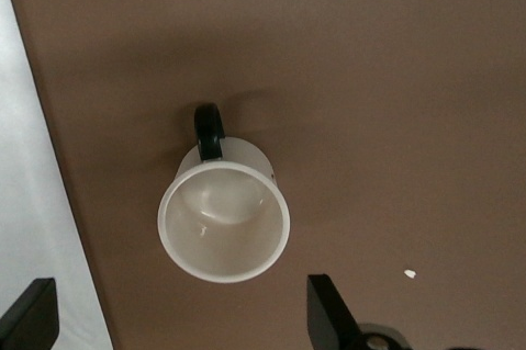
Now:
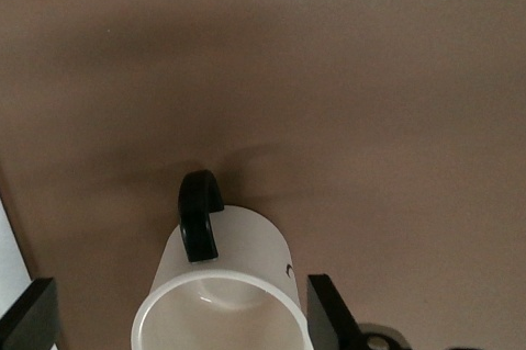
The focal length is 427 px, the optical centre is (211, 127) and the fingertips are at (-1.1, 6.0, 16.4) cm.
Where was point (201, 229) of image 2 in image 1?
[212, 136]
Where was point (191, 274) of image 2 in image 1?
[205, 165]
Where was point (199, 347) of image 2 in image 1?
[204, 242]
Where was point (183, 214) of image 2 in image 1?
[198, 128]
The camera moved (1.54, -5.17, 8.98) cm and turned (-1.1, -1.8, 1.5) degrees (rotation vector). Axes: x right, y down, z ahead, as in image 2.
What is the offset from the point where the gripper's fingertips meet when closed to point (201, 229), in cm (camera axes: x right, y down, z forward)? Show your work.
Same point in image 1: (212, 136)
Lens distortion: small
Without the rotation = (212, 136) rotated by (1.1, 1.8, -1.5) degrees = (226, 128)
Disparity in y = 128 - 229 = -101 px
Pixels from centre = 128 - 127 = 1 px
Depth = (focal length · move down - pixels from centre · move ahead) / disparity = (427 · (-5.17) - 1 · 8.98) / (-101) = (-2207.59 - 8.98) / (-101) = -2216.57 / (-101) = 21.9 cm
Right of the camera = (x - centre x) · depth / focal length = (201 - 211) · 21.9 / 427 = -0.5 cm
Down from the camera = (y - centre y) · depth / focal length = (229 - 127) · 21.9 / 427 = 5.2 cm
Offset = (right, down, depth) - fingertips = (-0.5, 5.2, 21.9) - (-1.1, 6.0, 16.4) = (0.6, -0.8, 5.5) cm
If I closed now, would that point be between the fingertips? no
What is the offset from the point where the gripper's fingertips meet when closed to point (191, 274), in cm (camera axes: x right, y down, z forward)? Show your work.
Same point in image 1: (205, 165)
Lens distortion: small
Without the rotation = (205, 165) rotated by (1.1, 1.8, -1.5) degrees = (219, 157)
Disparity in y = 157 - 274 = -117 px
Pixels from centre = 157 - 127 = 30 px
Depth = (focal length · move down - pixels from centre · move ahead) / disparity = (427 · (-5.17) - 30 · 8.98) / (-117) = (-2207.59 - 269.4) / (-117) = -2476.99 / (-117) = 21.2 cm
Right of the camera = (x - centre x) · depth / focal length = (191 - 211) · 21.2 / 427 = -1.0 cm
Down from the camera = (y - centre y) · depth / focal length = (274 - 127) · 21.2 / 427 = 7.3 cm
Offset = (right, down, depth) - fingertips = (-1.0, 7.3, 21.2) - (-1.1, 6.0, 16.4) = (0.1, 1.3, 4.8) cm
If I closed now, would that point be between the fingertips? no
